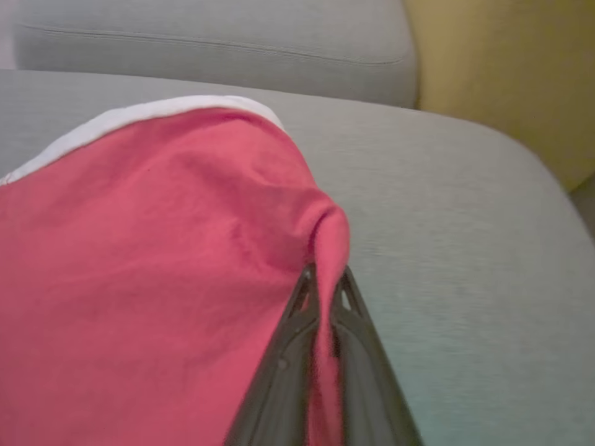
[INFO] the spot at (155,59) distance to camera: 0.408 m
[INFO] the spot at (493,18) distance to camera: 0.341 m
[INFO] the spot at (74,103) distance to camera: 0.268 m
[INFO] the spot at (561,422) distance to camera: 0.138 m
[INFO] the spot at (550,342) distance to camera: 0.164 m
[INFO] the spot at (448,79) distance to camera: 0.421 m
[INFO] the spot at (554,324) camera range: 0.171 m
